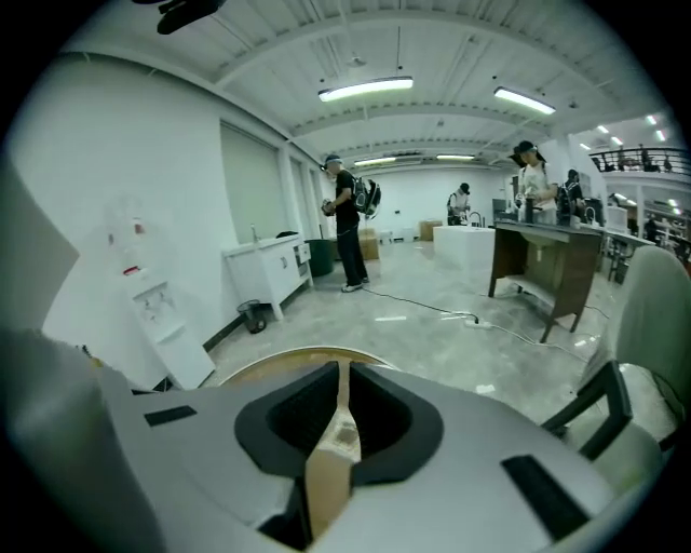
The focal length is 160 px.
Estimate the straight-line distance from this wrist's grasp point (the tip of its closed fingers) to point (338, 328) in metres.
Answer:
1.294

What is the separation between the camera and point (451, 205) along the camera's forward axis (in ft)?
10.767

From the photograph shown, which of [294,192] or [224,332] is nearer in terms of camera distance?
[224,332]

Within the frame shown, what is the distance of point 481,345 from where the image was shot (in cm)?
87.0

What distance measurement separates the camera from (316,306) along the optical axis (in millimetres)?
1805

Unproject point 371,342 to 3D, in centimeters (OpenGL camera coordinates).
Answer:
(19.3, -43.4, -113.2)

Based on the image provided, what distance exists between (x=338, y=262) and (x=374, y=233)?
1.064 metres

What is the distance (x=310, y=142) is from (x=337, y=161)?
2.270 meters

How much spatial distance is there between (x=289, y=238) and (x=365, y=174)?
443.1 cm

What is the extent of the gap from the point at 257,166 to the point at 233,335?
2.451m

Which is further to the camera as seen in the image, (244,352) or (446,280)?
(446,280)

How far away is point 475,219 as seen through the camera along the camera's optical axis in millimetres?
2567

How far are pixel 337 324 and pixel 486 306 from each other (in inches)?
55.15

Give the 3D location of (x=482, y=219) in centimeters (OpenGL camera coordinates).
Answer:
(255.3, 117.9, -241.3)

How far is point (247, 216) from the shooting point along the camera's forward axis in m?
1.934

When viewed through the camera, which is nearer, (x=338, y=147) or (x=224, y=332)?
(x=224, y=332)

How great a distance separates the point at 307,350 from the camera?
1.668 ft

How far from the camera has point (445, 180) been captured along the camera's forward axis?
442.6 cm

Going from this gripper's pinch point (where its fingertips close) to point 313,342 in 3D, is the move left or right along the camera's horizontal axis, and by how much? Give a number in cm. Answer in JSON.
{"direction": "left", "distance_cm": 23.8}

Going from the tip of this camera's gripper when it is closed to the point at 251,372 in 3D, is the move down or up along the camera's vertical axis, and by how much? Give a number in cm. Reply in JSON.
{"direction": "down", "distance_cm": 22.5}

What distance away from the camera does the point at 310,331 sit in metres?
1.377

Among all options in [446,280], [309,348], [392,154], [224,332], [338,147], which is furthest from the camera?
[392,154]

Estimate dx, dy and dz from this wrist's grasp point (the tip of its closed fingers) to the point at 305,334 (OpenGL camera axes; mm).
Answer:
(-337, -387, -1238)

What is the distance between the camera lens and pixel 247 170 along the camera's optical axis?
6.156 ft

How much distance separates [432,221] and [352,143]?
337.2 centimetres

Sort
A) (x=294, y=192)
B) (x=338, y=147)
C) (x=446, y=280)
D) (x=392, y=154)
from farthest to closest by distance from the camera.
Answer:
(x=392, y=154) > (x=338, y=147) > (x=294, y=192) > (x=446, y=280)

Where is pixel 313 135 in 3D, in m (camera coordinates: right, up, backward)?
(-0.680, 3.181, -2.788)
